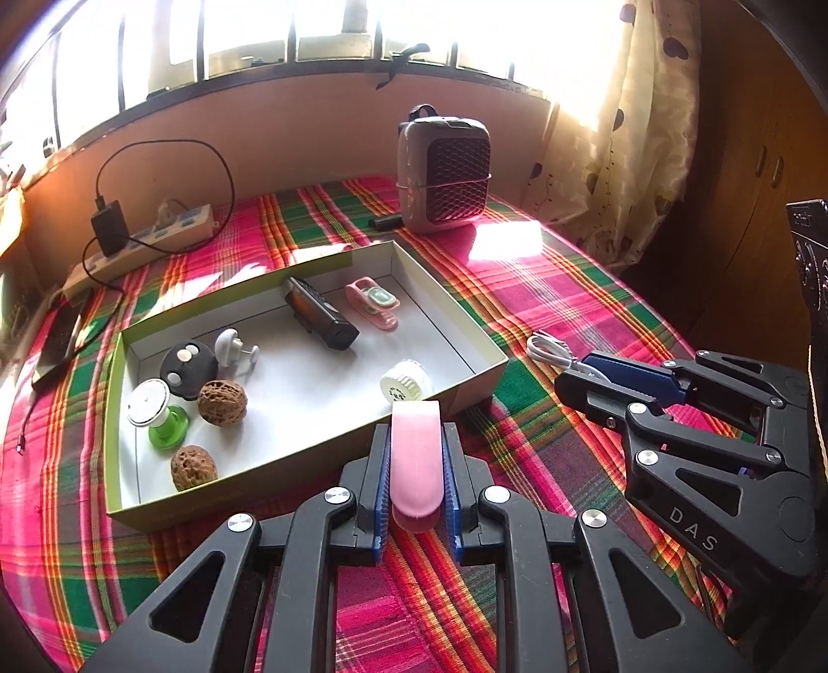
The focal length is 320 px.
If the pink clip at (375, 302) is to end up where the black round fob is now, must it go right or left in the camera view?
left
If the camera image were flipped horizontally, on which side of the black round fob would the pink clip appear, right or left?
left
